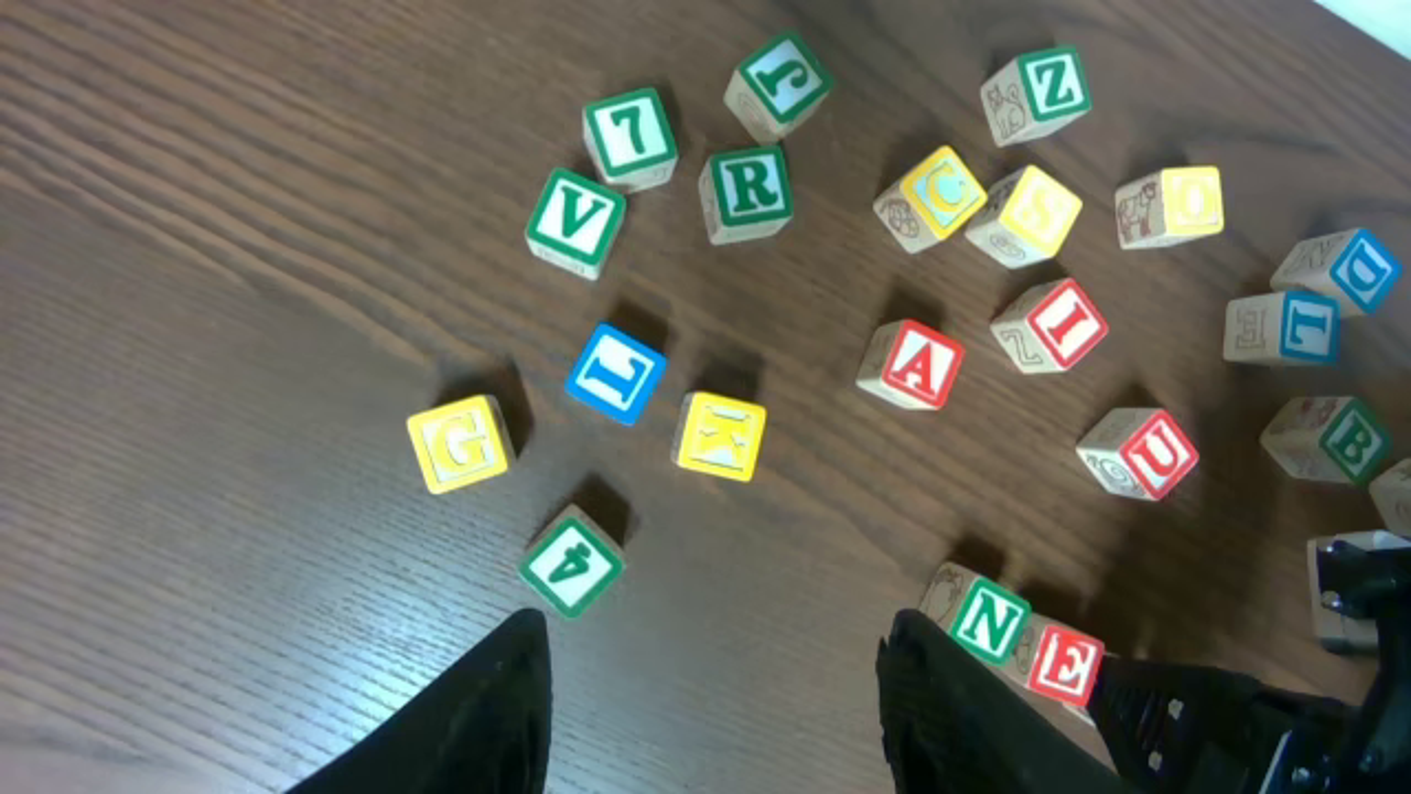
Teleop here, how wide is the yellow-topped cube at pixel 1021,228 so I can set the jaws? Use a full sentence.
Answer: The yellow-topped cube at pixel 1021,228 is roughly 3.6 centimetres across.
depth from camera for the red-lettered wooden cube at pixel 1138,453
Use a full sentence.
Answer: In this image, the depth of the red-lettered wooden cube at pixel 1138,453 is roughly 30.9 centimetres.
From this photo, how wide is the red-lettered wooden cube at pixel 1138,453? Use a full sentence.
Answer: A grasp on the red-lettered wooden cube at pixel 1138,453 requires a jaw opening of about 4.1 centimetres.
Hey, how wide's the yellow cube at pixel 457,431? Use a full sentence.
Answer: A grasp on the yellow cube at pixel 457,431 requires a jaw opening of about 3.2 centimetres.
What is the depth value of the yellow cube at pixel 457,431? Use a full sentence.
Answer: Seen from the camera, the yellow cube at pixel 457,431 lies at a depth of 26.3 centimetres.
